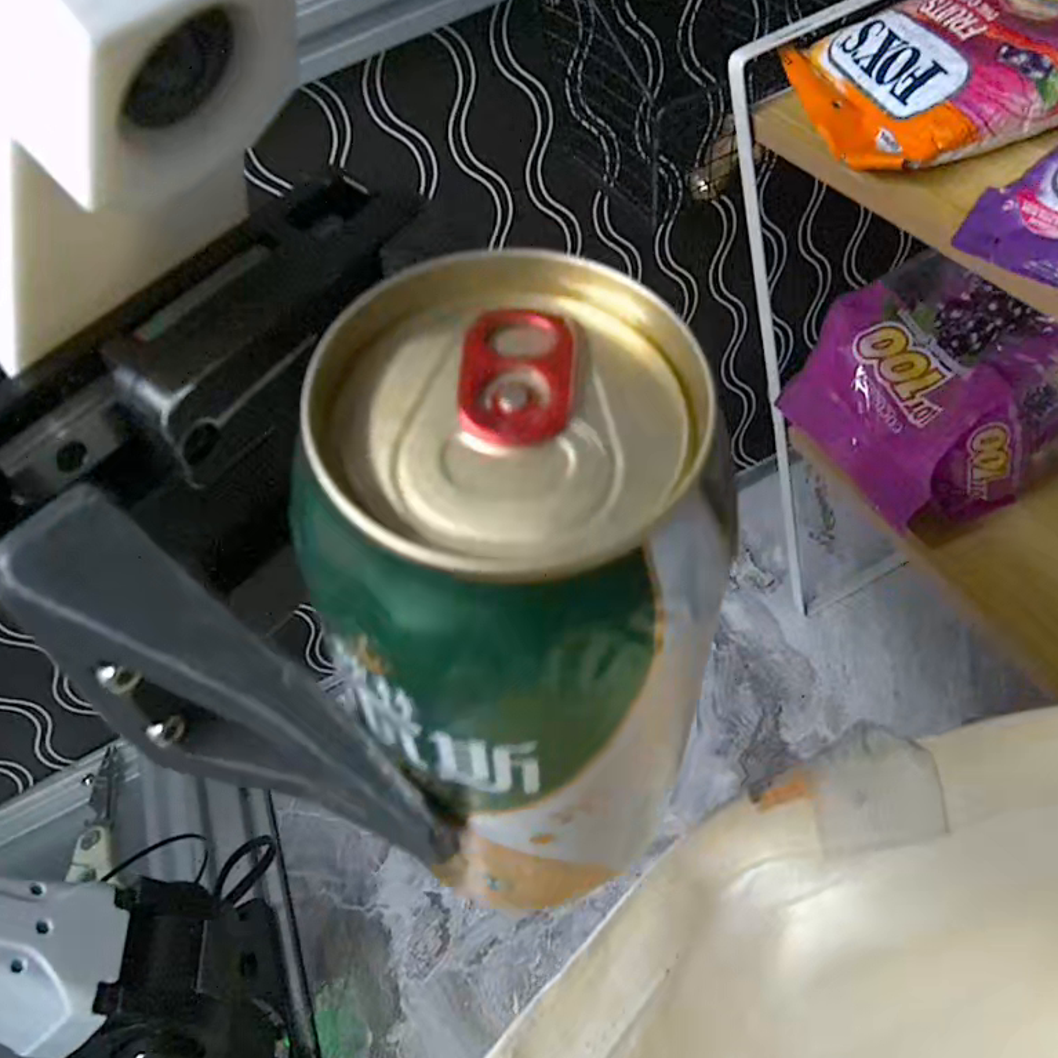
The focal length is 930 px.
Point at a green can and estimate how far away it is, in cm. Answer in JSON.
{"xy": [513, 515], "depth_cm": 12.9}
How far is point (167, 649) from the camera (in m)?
0.145
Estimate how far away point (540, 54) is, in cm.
56.9
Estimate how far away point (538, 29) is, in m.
0.559
